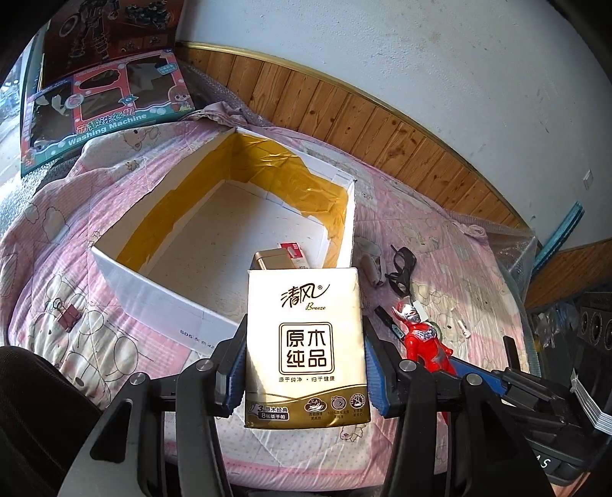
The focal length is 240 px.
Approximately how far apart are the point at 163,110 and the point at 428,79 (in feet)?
2.414

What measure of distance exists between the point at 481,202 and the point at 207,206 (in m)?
0.949

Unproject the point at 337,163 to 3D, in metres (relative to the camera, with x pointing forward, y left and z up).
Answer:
(0.673, -0.097, 0.293)

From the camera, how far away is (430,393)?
60mm

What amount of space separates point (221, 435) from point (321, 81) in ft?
2.643

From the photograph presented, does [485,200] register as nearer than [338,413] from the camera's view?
No

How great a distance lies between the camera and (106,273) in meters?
0.154

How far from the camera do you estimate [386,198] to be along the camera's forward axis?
658 mm

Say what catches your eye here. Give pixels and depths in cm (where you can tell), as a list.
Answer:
- open white cardboard box [153, 279]
- gold-and-cream tissue pack [305, 344]: 9.3 cm

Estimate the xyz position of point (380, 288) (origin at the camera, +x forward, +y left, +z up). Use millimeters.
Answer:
(410, -135, -54)

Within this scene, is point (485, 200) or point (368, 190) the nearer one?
point (368, 190)

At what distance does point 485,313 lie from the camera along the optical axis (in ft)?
1.690

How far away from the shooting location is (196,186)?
0.313 metres

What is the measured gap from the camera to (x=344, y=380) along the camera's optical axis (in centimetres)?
8.8

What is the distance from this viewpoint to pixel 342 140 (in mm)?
681

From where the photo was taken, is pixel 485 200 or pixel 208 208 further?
pixel 485 200

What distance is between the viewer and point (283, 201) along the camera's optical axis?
0.434 meters

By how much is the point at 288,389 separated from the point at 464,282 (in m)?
0.661
